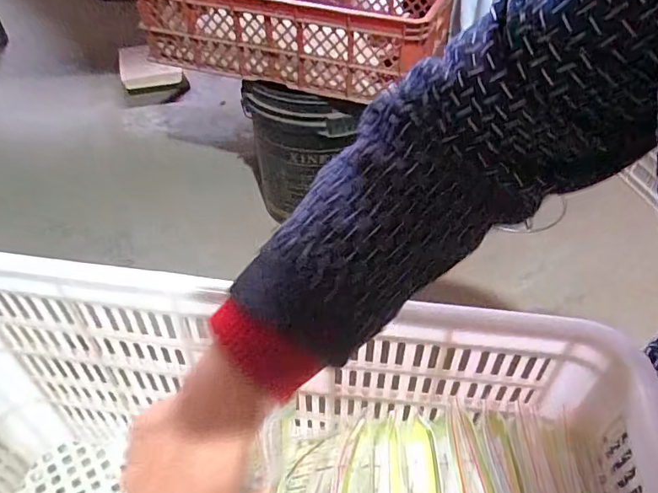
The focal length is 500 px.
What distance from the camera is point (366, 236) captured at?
287mm

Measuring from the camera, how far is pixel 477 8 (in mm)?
1136

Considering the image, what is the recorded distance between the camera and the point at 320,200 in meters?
0.303

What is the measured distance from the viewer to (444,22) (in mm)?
1025

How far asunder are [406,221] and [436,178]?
3.1 cm

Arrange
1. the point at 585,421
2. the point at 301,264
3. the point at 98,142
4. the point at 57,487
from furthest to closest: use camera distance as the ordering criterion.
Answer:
the point at 98,142, the point at 57,487, the point at 585,421, the point at 301,264

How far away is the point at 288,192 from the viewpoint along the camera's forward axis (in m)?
1.235

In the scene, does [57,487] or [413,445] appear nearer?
[413,445]

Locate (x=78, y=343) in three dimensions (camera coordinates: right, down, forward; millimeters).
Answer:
(-231, 90, 477)

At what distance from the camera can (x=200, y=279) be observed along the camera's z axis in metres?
0.402

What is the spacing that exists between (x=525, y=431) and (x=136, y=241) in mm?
1062

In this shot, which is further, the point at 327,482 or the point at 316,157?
the point at 316,157

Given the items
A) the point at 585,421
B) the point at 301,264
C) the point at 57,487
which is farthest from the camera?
the point at 57,487

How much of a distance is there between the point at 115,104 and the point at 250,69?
971 millimetres

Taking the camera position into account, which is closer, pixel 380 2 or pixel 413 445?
pixel 413 445

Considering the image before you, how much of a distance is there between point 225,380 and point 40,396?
1.269 feet

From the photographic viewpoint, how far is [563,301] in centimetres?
114.5

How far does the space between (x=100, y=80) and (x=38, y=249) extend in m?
0.938

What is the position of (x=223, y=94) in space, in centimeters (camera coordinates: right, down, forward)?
(-37.7, -55.2, 186.0)

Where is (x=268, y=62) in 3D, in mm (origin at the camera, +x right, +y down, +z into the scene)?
(-122, -382, 1056)

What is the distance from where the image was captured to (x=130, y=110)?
5.832 feet

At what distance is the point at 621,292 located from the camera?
1.131 metres

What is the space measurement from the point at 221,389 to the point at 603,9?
27.3 centimetres
